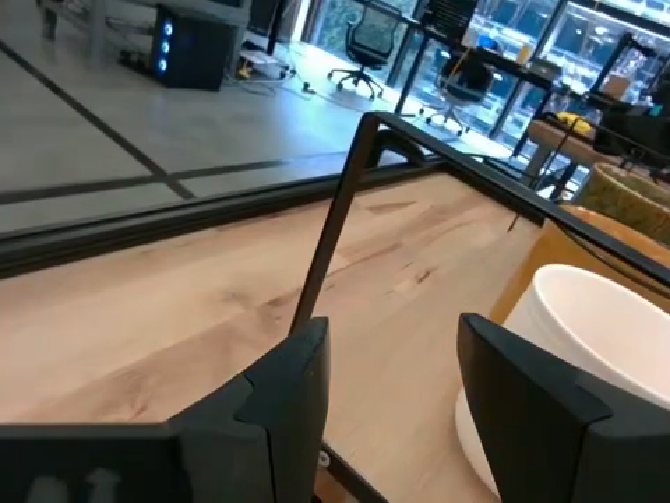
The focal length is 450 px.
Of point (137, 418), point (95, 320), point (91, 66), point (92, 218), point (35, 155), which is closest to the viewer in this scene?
point (137, 418)

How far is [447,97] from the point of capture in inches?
207.37

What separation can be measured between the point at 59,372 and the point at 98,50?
383.9 centimetres

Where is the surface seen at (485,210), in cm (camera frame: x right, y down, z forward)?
(22.9, -6.3, 68.0)

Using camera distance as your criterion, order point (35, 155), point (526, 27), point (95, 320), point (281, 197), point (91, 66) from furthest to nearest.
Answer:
point (526, 27) > point (91, 66) > point (35, 155) > point (281, 197) > point (95, 320)

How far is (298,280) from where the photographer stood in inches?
14.34

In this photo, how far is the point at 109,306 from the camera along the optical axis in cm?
27.6

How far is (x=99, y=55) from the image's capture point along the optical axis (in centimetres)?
339.9

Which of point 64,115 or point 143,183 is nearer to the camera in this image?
point 143,183

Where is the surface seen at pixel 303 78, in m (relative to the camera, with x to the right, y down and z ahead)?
(-0.356, -1.989, 5.246)

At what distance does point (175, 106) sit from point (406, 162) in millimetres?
2963

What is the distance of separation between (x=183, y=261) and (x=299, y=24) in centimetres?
607.2

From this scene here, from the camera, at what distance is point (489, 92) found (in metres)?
5.061

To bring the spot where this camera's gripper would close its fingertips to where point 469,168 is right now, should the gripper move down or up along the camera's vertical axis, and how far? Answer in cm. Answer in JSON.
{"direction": "up", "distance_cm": 4.4}

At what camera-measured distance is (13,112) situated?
2.376m

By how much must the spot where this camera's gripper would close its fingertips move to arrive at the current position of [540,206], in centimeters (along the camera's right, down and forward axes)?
(4.2, -3.3, 1.1)

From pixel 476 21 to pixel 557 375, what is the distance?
5.623 meters

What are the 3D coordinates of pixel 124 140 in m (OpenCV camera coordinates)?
(-1.163, -0.615, 2.544)

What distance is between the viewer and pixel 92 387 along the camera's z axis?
0.229 meters

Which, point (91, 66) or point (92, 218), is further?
point (91, 66)

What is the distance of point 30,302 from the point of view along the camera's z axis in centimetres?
26.0

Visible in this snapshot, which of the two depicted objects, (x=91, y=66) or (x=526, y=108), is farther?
(x=526, y=108)

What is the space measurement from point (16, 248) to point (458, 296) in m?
0.347

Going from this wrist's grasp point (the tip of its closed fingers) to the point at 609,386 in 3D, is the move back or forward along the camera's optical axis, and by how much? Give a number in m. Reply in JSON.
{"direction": "back", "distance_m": 0.042}

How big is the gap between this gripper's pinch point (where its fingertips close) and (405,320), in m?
0.258

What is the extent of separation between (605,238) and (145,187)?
2326 millimetres

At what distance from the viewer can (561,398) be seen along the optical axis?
0.206 ft
